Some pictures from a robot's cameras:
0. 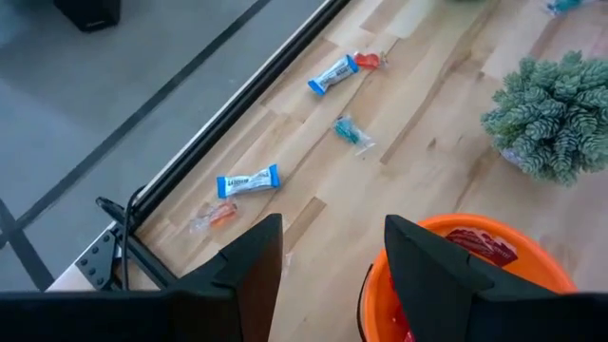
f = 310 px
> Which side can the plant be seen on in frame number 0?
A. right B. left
A
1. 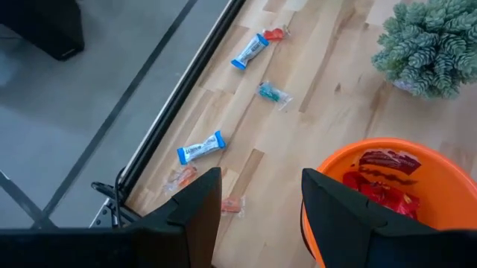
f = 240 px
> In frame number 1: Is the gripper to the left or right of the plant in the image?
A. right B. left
B
